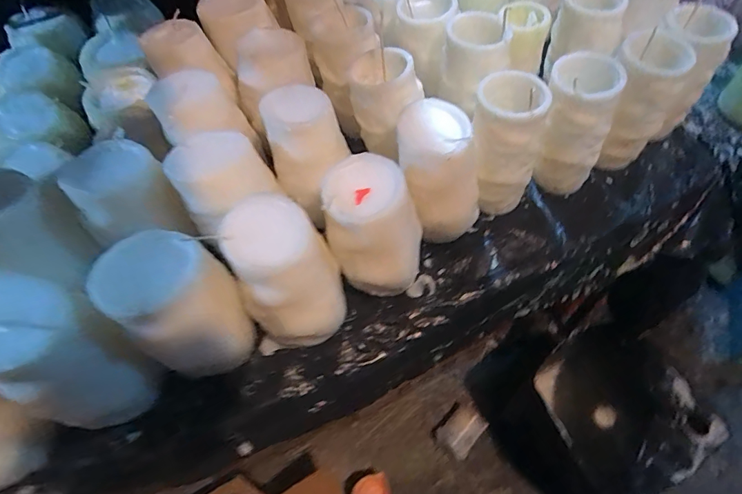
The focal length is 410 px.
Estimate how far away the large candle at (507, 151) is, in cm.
36.8
